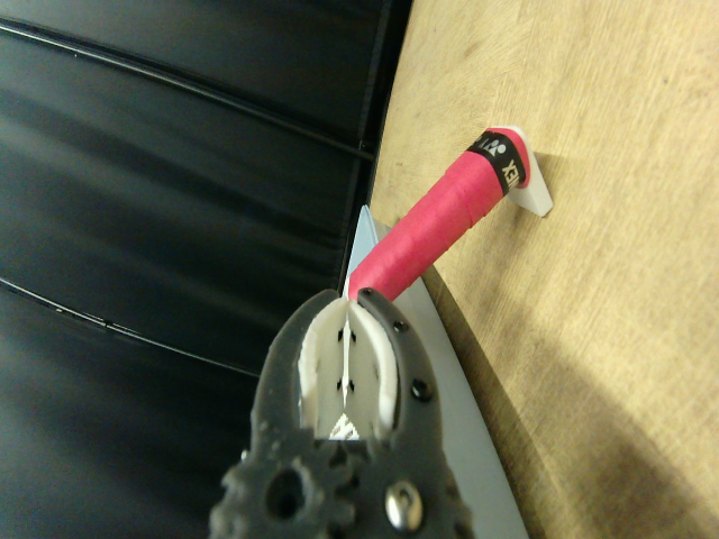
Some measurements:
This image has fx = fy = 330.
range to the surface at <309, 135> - 66.4 cm
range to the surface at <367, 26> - 58.8 cm
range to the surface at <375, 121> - 64.9 cm
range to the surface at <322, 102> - 64.5 cm
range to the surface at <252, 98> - 65.7 cm
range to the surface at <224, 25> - 61.8 cm
